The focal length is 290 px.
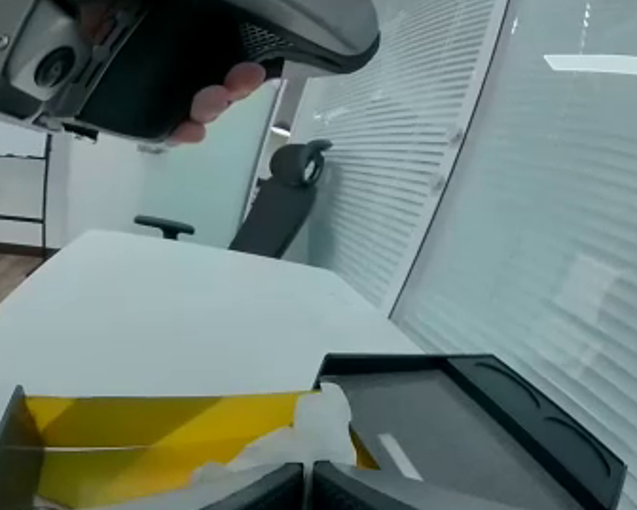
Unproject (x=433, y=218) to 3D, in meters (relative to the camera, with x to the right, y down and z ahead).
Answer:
(0.213, -0.072, 0.523)

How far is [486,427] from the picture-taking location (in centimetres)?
18.5

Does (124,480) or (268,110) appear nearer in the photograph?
(124,480)

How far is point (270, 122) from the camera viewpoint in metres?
2.090

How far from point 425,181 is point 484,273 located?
0.781ft

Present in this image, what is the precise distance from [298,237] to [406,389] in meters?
0.919

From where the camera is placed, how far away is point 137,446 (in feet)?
0.456

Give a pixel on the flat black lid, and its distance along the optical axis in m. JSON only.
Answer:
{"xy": [473, 412], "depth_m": 0.201}

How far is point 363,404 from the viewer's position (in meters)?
0.184

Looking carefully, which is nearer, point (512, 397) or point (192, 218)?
point (512, 397)

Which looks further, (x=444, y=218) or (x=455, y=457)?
(x=444, y=218)

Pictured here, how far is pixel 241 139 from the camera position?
2.087m

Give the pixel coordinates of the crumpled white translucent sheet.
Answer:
[306,427]

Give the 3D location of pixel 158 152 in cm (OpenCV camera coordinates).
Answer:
(-105.3, -71.7, 178.9)

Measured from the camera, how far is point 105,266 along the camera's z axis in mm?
383

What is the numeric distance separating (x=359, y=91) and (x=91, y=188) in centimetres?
181.2

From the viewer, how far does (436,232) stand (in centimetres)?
51.3

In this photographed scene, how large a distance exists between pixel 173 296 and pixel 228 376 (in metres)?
0.166

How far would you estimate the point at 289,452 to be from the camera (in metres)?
0.102
